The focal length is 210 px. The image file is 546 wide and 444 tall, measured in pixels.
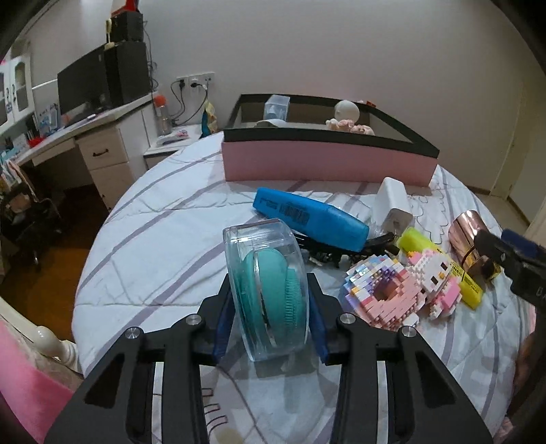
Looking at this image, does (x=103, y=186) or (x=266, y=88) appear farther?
(x=266, y=88)

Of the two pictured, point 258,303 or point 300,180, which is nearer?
point 258,303

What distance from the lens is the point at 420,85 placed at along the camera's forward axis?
98.8 centimetres

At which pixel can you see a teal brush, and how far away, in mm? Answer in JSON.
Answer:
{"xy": [270, 291], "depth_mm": 81}

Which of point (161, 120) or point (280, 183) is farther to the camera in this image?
point (161, 120)

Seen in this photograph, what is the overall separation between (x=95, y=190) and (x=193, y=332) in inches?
84.32

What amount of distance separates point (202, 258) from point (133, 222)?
87mm

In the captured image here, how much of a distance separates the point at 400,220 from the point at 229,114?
1302mm

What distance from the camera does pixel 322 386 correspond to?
0.08m

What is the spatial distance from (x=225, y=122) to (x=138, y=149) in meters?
0.59

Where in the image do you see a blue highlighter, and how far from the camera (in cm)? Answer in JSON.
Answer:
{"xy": [307, 214], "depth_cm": 14.3}

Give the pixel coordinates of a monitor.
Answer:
[88,81]

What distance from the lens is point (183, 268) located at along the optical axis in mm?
137

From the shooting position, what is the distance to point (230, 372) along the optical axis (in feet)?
0.29

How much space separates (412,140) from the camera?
25.0 centimetres

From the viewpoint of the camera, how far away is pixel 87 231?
1105 mm

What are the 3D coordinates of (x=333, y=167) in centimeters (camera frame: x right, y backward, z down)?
(7.1, -21.5, -6.2)

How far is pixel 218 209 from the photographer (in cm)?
18.5

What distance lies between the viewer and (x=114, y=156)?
76.3 cm

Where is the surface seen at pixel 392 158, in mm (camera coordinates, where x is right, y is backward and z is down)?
(147, -207, -78)
